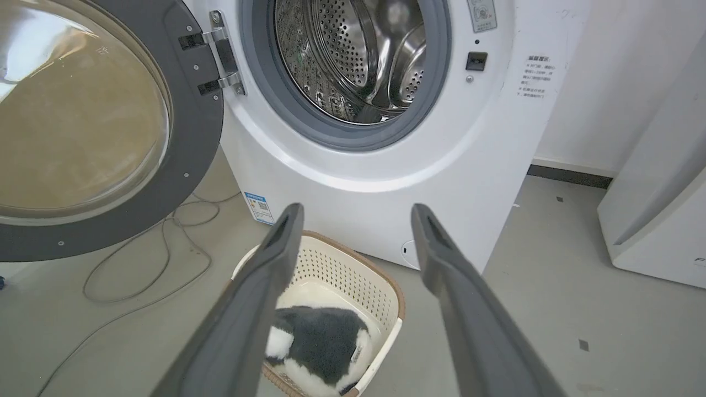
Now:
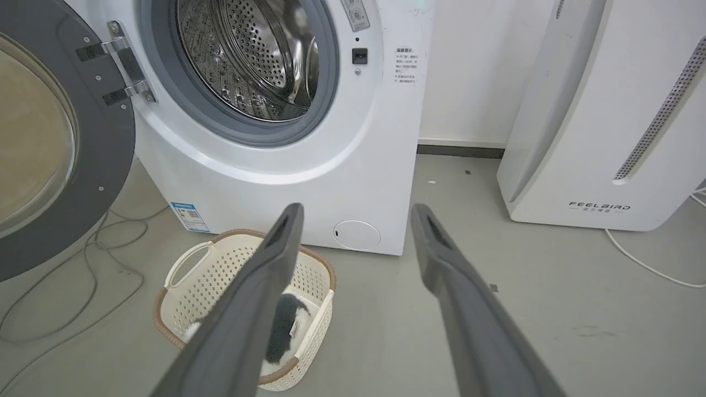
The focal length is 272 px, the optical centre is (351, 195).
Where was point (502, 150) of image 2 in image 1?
[608, 179]
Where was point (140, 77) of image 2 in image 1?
[233, 69]
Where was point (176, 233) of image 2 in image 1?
[244, 221]
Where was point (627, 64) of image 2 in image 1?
out of view
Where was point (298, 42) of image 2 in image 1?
[387, 39]
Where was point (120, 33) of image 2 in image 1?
[220, 23]
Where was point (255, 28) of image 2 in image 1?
[343, 24]
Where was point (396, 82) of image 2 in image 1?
[519, 95]
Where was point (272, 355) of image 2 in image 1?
[329, 376]
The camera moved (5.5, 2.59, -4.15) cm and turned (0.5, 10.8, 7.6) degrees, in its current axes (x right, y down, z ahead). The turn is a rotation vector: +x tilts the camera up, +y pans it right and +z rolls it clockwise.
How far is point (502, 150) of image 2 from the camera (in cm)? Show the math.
In image 1: (608, 179)
Lens distortion: too large to triangulate
Depth by eye ~ 97.6 cm
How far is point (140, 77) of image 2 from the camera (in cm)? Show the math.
In image 1: (233, 69)
Lens distortion: small
Without the rotation = (233, 69) rotated by (-0.5, -10.8, -7.6) degrees = (148, 80)
Parallax in x = 148 - 140 = 8 px, too small to triangulate
Depth by eye ~ 48.4 cm
